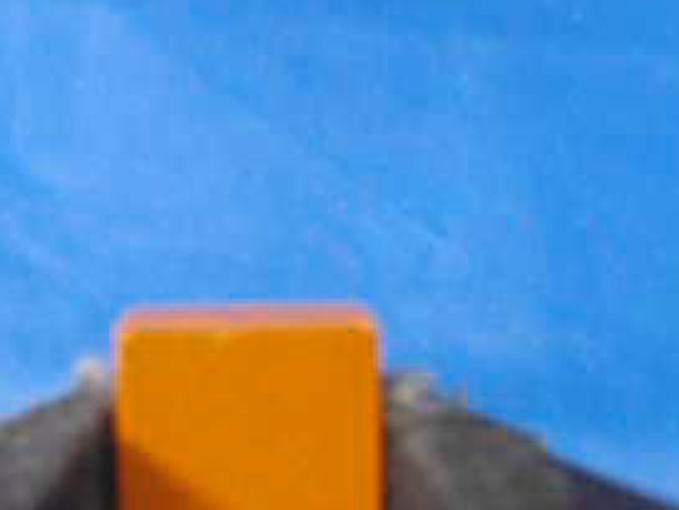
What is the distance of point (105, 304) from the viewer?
301mm

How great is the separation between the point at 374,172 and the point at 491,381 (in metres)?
0.045

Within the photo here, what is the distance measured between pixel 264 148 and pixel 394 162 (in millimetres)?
24

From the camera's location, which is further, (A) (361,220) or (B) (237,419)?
(A) (361,220)

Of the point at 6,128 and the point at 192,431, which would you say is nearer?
the point at 192,431

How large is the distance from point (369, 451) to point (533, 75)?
6.61 inches

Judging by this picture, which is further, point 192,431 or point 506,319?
point 506,319

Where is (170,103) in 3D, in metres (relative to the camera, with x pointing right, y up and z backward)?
(-0.031, 0.028, -0.300)

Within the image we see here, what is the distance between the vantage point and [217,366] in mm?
147

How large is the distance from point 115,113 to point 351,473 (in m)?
0.164

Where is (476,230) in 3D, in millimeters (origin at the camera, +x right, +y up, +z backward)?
(25, 5, -305)

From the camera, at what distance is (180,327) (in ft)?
0.481

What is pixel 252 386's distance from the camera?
147 millimetres

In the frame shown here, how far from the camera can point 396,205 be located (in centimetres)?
30.4

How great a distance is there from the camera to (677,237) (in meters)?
0.307

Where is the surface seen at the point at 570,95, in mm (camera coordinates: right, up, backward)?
(43, 29, -305)

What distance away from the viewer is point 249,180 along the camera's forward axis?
0.302 meters

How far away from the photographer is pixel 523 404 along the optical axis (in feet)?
1.005

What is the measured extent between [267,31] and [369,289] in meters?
0.051

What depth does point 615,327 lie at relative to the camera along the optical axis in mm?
307
